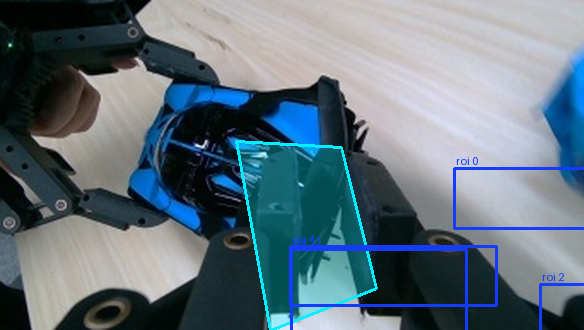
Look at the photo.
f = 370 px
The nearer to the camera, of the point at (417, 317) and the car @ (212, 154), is the point at (417, 317).
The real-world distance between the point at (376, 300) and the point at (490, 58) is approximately 200 mm.
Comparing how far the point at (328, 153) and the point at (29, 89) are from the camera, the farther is the point at (29, 89).
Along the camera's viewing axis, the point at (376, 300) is 77 mm out.
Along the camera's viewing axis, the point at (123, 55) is 181 mm out.
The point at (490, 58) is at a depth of 223 mm.
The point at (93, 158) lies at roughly 347 mm from the camera.
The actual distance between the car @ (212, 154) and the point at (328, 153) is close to 76 mm.
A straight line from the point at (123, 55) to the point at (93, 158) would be 202 mm long.
